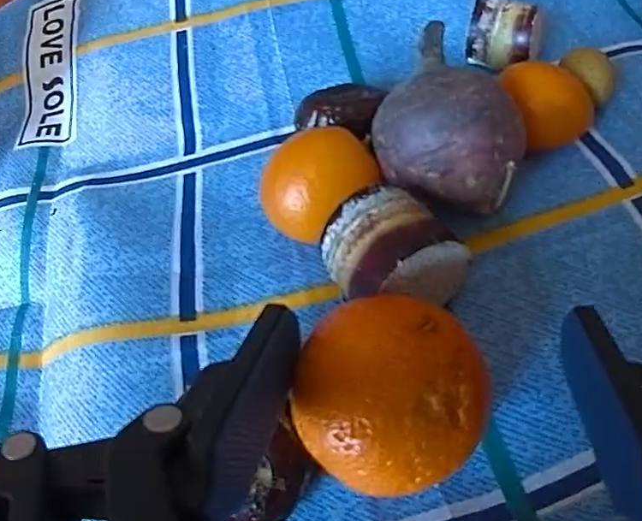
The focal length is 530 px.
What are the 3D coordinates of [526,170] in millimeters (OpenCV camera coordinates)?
(73, -31, 175)

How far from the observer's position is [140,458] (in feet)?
0.241

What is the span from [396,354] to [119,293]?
0.365 feet

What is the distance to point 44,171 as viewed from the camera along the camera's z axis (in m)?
0.222

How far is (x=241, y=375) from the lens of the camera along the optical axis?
0.094 meters

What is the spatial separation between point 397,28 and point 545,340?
166 mm

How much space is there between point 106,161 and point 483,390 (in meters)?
0.189

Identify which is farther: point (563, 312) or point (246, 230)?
point (246, 230)

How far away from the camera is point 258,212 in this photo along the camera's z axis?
0.191 meters

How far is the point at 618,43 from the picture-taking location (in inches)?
8.13

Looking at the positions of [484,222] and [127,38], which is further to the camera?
[127,38]

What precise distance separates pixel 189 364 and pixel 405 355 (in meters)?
0.078

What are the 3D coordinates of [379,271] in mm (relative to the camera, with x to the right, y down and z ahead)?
(15, 3, 131)

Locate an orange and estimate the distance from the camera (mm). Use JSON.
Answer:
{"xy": [390, 394], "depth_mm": 103}

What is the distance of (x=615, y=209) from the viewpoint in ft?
0.508

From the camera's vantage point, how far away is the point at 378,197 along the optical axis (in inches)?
5.60

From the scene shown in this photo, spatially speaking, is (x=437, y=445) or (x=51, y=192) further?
(x=51, y=192)

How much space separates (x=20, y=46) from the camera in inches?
9.51
